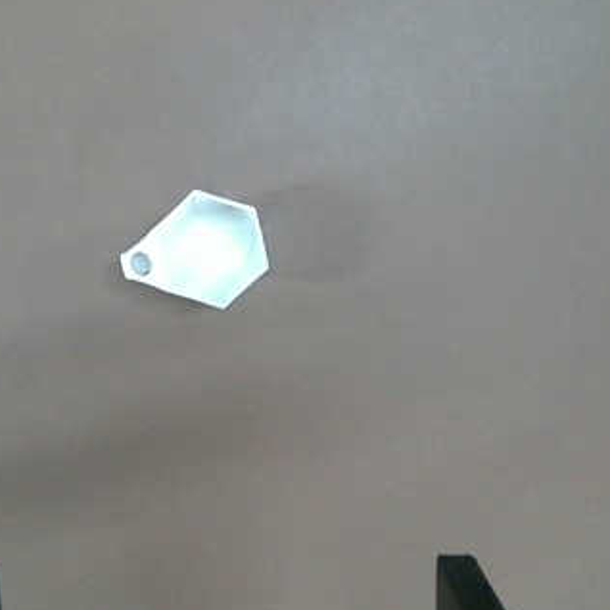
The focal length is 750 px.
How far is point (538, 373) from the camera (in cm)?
63.8
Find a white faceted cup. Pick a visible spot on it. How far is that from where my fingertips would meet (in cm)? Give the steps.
Where the fingertips would meet: at (218, 570), depth ≈ 16.4 cm
White faceted cup: at (198, 252), depth ≈ 59.9 cm
Forward = object depth - fingertip depth = 59.9 - 16.4 = 43.5 cm
Right of the fingertips ≈ -4.5 cm
Down from the fingertips ≈ -9.8 cm
Straight-line distance = √(forward² + right² + down²) = √(43.5² + (-4.5)² + (-9.8)²) = 44.8 cm
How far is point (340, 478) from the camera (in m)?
0.662
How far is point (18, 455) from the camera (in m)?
0.667
